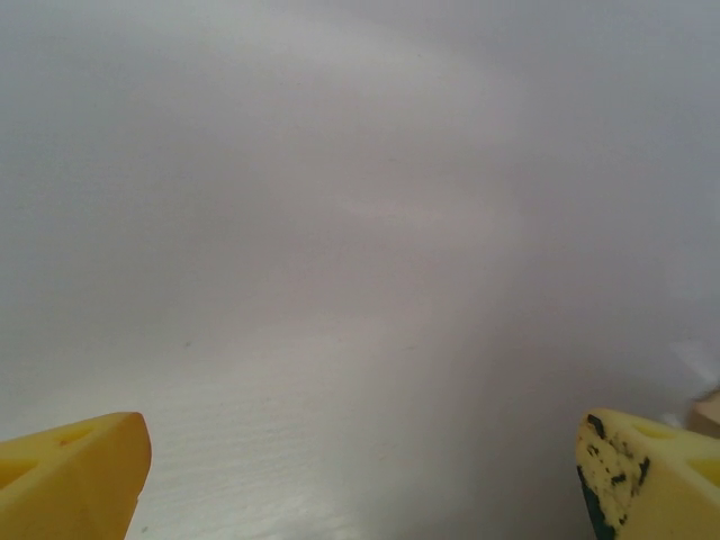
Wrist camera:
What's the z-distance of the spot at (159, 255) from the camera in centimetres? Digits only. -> 12.9
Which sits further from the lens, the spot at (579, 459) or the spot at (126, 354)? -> spot at (126, 354)
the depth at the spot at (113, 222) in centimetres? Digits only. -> 12.4
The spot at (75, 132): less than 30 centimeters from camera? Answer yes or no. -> yes
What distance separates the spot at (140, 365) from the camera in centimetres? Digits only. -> 12.5
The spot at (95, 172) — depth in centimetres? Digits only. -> 12.2
